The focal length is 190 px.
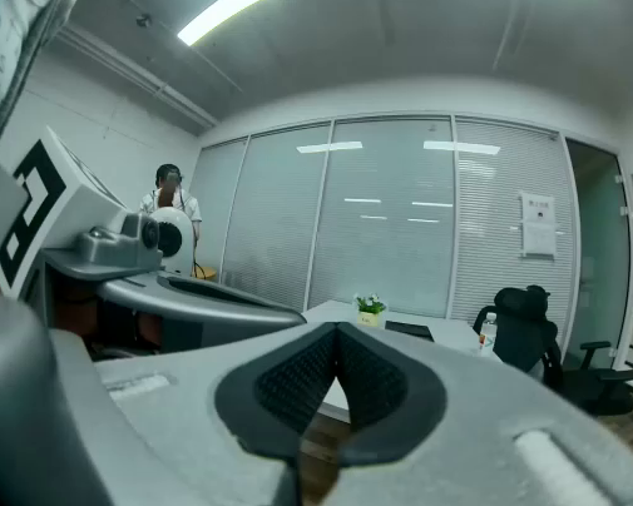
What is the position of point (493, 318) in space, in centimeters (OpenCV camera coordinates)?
(72.9, 30.5, 58.8)

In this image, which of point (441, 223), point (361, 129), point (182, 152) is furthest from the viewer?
point (182, 152)

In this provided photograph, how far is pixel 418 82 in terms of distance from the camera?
4.114 ft

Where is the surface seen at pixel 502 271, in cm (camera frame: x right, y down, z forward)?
(133.0, 17.6, 100.4)

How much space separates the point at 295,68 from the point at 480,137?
2473 mm

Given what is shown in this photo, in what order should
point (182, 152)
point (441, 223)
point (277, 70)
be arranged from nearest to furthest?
1. point (441, 223)
2. point (277, 70)
3. point (182, 152)

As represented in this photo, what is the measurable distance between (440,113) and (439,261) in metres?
1.301

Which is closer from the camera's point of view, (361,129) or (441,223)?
(441,223)

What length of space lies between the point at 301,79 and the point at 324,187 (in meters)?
1.637

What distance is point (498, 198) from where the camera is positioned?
1013 mm

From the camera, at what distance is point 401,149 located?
1.352 meters

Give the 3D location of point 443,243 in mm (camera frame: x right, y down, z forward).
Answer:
(928, -51, 1210)

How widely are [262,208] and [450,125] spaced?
1.975 metres

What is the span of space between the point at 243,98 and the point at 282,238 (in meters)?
2.400

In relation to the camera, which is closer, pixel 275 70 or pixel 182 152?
pixel 275 70

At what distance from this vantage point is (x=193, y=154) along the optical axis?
8.442ft

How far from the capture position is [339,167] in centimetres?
158.7

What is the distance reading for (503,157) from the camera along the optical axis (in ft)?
3.190

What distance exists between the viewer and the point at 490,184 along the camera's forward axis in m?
1.038

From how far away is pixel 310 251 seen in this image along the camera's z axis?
166.0 centimetres

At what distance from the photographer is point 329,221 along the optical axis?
160.6 centimetres

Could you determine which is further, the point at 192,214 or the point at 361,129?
the point at 361,129

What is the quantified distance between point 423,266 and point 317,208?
3.271ft
